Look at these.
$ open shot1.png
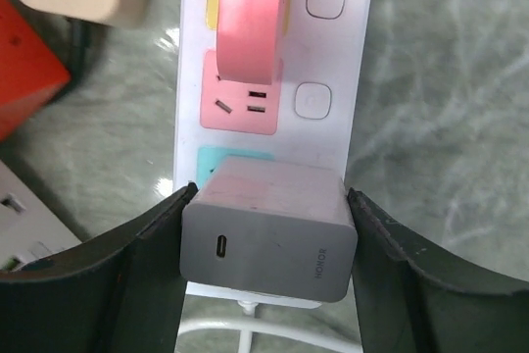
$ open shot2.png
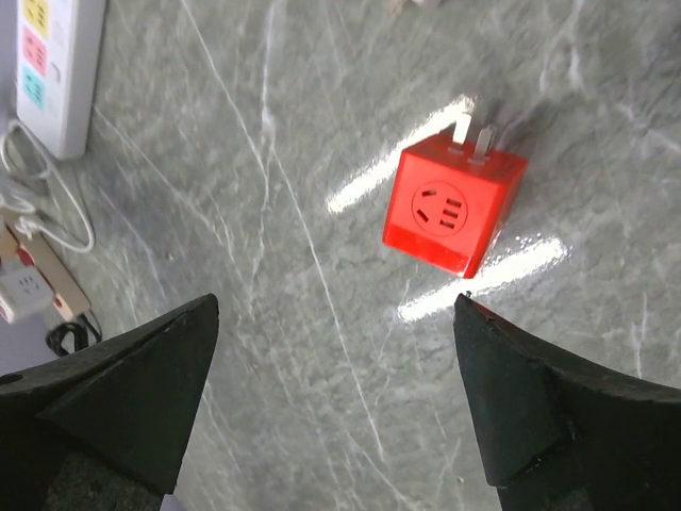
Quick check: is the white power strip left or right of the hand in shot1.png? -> Right
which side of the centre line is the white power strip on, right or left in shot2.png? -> Left
